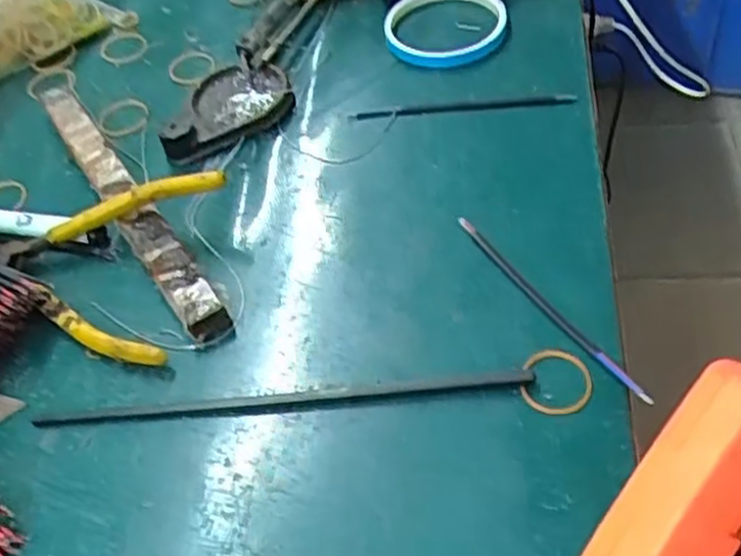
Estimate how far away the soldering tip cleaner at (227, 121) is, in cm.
49.4
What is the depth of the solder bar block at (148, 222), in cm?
44.8
